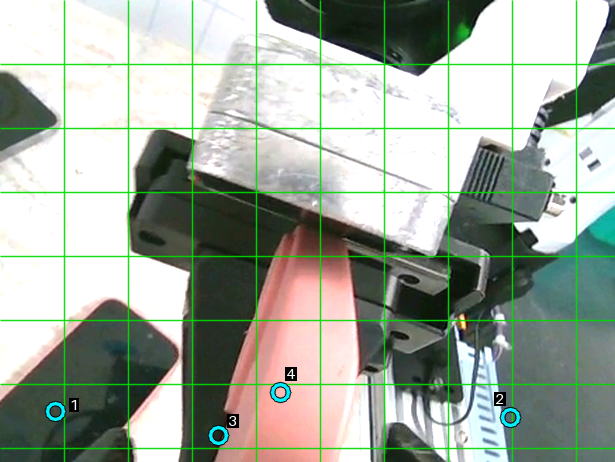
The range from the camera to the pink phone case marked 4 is 2.4 inches.
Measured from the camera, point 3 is 5.1 inches away.
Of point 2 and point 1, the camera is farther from point 2.
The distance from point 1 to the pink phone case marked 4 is 12.7 inches.
